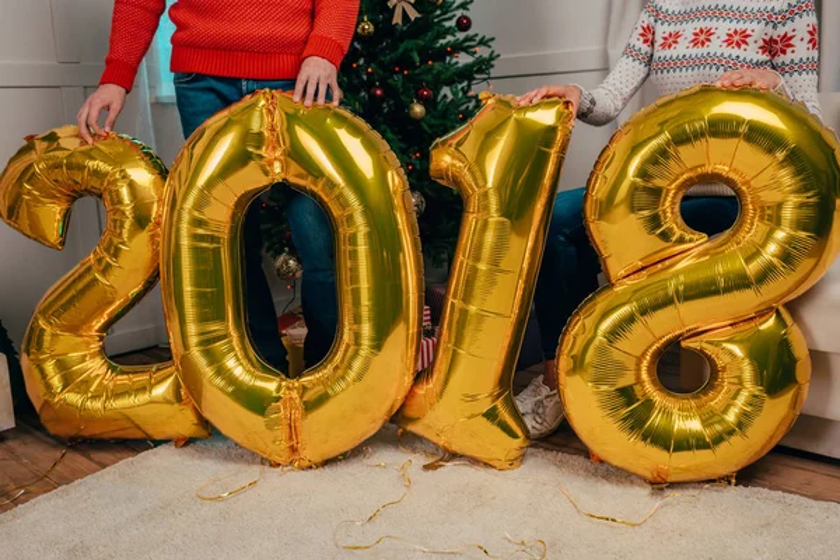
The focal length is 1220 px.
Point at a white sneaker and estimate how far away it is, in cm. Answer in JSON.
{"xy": [541, 409], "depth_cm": 310.8}
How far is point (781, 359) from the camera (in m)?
2.684
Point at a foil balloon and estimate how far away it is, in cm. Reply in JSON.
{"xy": [360, 276], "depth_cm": 282.6}
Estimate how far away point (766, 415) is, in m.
2.690
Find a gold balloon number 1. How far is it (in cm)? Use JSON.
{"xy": [489, 277], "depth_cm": 278.9}
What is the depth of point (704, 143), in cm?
266.6
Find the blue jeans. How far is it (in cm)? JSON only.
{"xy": [301, 226], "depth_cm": 308.9}
